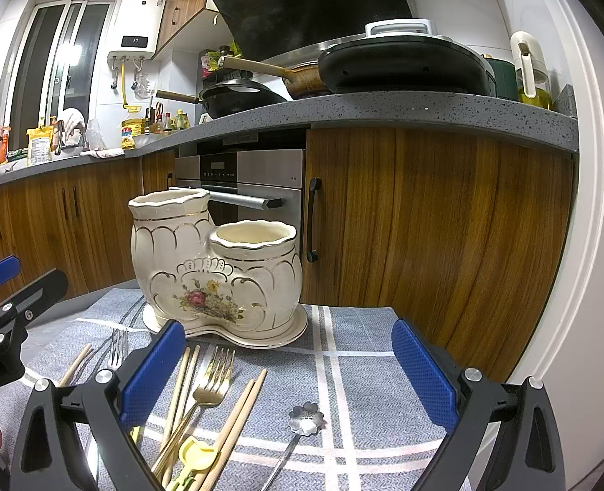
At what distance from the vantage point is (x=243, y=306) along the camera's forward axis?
211 mm

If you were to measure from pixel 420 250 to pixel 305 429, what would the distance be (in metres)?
0.28

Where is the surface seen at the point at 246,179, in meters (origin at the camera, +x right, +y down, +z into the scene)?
(-0.124, -0.149, 0.560)

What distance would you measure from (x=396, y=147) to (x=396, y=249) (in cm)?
15.0

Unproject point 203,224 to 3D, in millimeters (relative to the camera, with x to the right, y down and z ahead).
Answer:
(-89, -19, 223)

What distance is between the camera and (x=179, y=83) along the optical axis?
1.33m

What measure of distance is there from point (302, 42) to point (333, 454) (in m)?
1.29

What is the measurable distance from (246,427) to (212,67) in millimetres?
1653

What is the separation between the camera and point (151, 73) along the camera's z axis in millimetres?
1305

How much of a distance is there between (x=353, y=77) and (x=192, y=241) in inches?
12.14

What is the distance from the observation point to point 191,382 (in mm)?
194

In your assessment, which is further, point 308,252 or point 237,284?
point 308,252

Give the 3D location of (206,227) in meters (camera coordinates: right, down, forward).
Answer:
(-0.088, -0.017, 0.225)

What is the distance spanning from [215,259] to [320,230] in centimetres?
27.2

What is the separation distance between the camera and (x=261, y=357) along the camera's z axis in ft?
0.78

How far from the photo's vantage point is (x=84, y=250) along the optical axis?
0.92m

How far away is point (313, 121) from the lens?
38.4 centimetres

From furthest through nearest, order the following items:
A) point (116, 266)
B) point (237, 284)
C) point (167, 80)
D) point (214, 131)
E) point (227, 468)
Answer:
point (167, 80)
point (116, 266)
point (214, 131)
point (237, 284)
point (227, 468)

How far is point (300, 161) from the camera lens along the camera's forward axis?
45.1 centimetres

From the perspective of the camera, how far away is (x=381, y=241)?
1.266 feet

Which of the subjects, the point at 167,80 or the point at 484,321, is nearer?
the point at 484,321

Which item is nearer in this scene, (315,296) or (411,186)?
(411,186)

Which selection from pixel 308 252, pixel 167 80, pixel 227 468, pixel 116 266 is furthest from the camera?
pixel 167 80
